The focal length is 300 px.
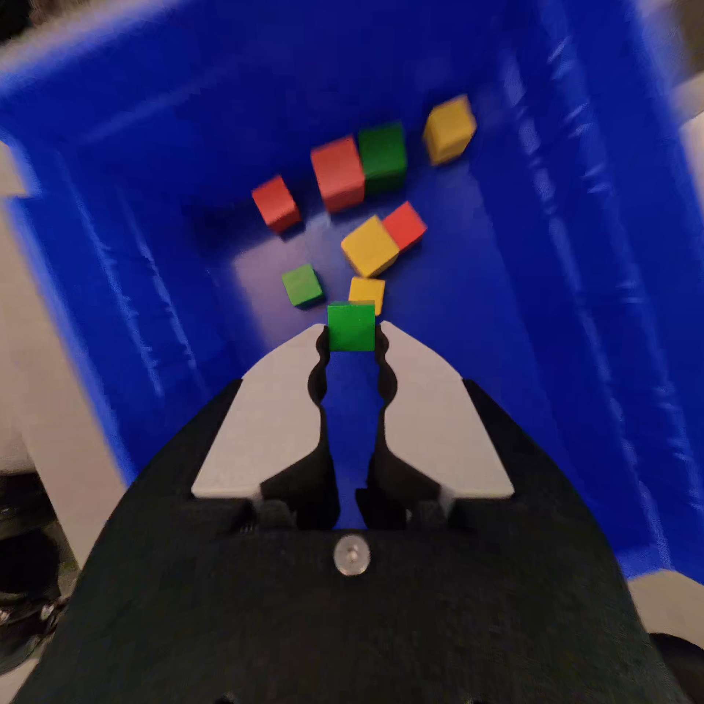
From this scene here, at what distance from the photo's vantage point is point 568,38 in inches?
4.26

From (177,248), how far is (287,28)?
0.392 feet

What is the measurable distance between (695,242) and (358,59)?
147 millimetres

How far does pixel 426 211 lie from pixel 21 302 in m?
0.286

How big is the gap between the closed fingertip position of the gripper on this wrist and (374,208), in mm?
97

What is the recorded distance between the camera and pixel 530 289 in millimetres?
174

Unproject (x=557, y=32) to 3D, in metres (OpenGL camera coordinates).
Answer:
(0.077, 0.120, -0.111)

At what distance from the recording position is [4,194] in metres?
0.201

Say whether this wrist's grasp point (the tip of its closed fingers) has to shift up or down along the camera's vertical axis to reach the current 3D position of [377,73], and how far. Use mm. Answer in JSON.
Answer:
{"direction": "up", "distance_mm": 120}

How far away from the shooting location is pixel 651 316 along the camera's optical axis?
0.116 meters

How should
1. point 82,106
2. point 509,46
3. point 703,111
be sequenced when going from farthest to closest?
1. point 703,111
2. point 509,46
3. point 82,106

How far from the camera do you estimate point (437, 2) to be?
0.388 feet

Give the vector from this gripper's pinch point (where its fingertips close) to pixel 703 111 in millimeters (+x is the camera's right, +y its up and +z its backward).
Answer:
(214, 137, -38)

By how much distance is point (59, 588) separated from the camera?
0.244m

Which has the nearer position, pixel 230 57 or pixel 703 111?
pixel 230 57

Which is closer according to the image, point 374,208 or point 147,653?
point 147,653

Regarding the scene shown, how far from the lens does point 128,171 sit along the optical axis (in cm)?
14.3

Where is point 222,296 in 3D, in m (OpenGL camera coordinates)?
(-0.088, 0.037, -0.199)

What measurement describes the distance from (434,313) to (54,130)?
7.75 inches

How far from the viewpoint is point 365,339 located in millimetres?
128

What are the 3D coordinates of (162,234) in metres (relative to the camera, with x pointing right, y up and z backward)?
(-0.107, 0.066, -0.167)

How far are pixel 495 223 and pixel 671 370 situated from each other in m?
0.115

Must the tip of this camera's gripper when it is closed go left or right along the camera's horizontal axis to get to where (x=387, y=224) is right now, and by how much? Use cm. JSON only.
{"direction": "right", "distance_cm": 2.0}

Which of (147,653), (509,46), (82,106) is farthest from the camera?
(509,46)

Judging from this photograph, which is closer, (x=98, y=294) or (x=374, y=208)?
(x=98, y=294)

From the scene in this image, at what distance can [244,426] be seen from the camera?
0.077 metres
